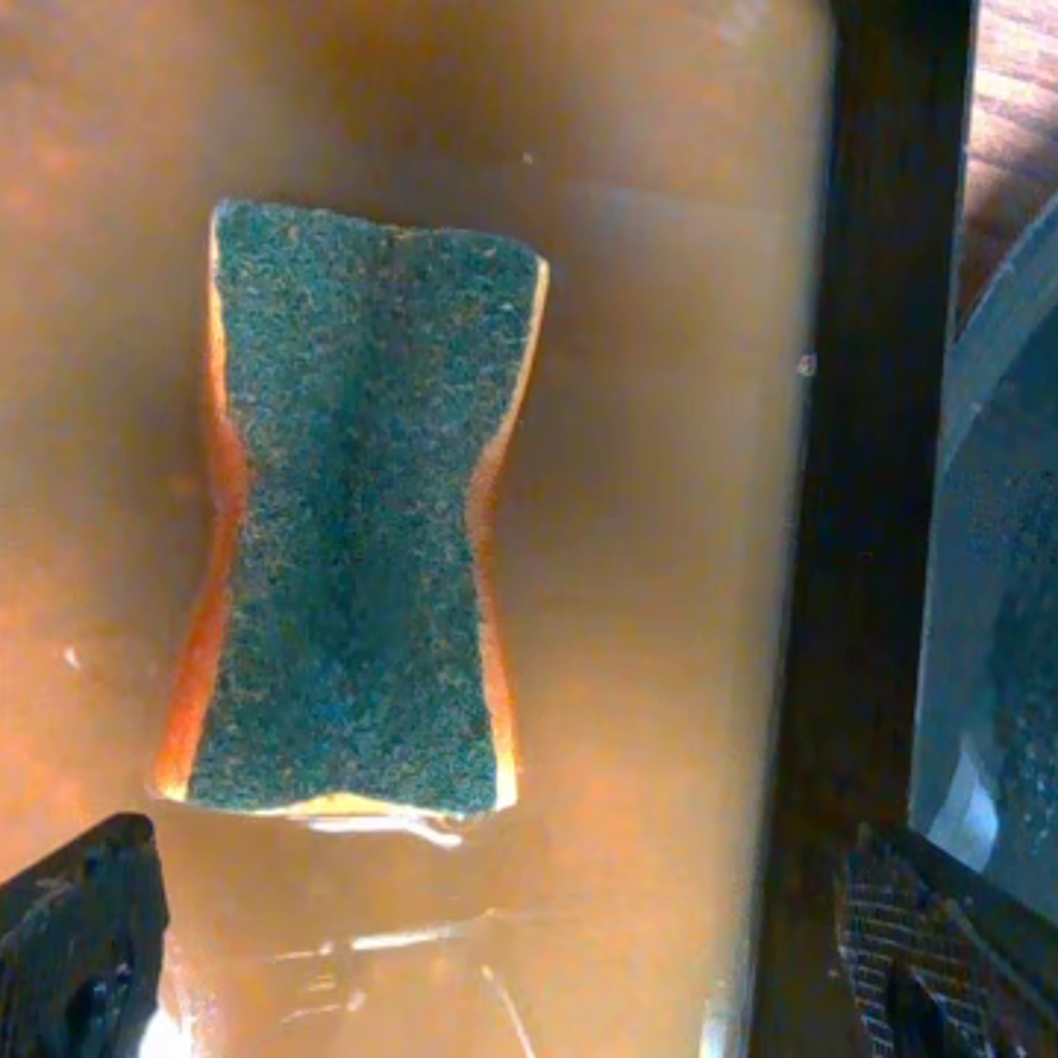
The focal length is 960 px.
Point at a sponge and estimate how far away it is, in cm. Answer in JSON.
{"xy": [342, 686], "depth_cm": 13.6}
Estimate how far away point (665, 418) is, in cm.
17.6
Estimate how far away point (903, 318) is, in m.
0.158
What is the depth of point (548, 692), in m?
0.169
